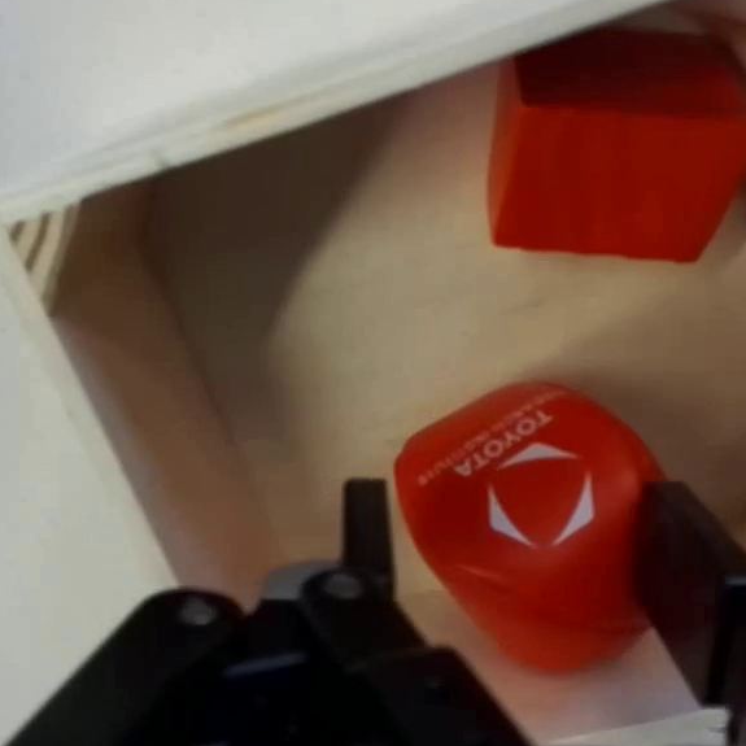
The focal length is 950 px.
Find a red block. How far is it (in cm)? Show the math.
Pixel: (624, 169)
Edges: (622, 257), (641, 29)
Apparent size = √((641 - 622)² + (257 - 29)²) = 229 px
Physical size ≈ 4.1 cm
Distance from the camera = focal length × physical size / apparent size = 950 × 4.1 / 229 = 17.0 cm
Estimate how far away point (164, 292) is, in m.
0.212
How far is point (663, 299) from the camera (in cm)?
20.5
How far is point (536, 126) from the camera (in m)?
0.156
